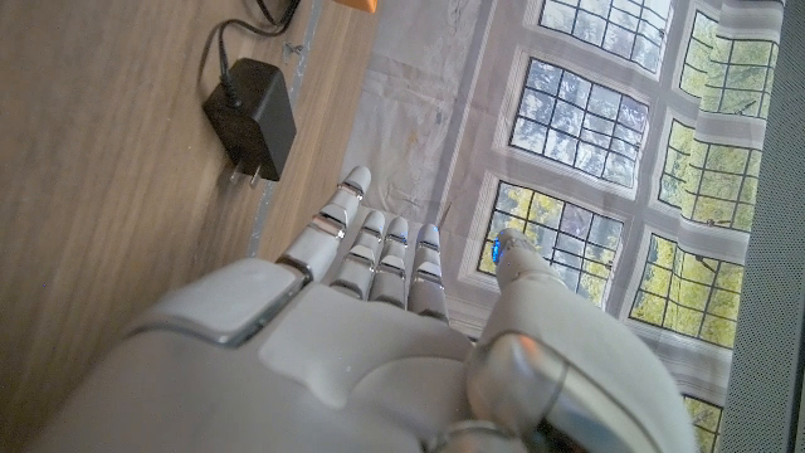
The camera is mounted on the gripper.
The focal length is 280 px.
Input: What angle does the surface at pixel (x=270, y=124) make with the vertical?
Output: Approximately 86°.
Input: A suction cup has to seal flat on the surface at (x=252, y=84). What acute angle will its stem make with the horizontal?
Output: Approximately 5°.
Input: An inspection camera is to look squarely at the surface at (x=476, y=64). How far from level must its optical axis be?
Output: Approximately 3°.
